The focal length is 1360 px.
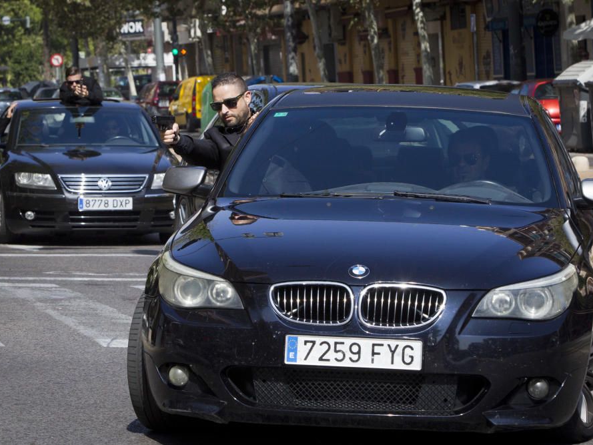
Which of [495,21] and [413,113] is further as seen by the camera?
[495,21]

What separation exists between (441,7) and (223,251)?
146 ft

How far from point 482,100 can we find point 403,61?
46.8m

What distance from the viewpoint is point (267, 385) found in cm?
477

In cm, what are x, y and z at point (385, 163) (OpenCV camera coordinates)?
(39, -26, 600)

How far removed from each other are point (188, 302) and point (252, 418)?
478 millimetres

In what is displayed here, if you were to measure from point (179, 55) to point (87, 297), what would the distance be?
39878mm

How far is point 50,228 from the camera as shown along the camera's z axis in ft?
43.4

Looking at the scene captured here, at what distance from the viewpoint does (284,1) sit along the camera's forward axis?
47096 mm

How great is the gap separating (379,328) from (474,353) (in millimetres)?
335

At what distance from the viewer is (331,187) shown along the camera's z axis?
591 cm

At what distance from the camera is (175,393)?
490 cm

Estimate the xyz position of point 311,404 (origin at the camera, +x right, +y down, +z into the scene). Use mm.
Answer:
(53, 634, 4730)

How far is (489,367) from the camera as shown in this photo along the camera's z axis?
182 inches

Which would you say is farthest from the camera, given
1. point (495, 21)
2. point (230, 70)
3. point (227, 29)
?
point (230, 70)

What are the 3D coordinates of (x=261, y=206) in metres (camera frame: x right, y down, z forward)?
(-0.14, -0.07, 5.66)

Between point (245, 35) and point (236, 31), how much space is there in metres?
5.53

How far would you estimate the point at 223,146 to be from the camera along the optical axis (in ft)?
27.1

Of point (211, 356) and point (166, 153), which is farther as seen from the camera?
point (166, 153)

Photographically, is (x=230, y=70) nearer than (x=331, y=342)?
No

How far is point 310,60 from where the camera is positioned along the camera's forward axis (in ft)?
212

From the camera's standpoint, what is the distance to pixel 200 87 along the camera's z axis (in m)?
41.6

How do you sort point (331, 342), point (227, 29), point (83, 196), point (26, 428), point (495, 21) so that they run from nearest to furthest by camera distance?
1. point (331, 342)
2. point (26, 428)
3. point (83, 196)
4. point (495, 21)
5. point (227, 29)
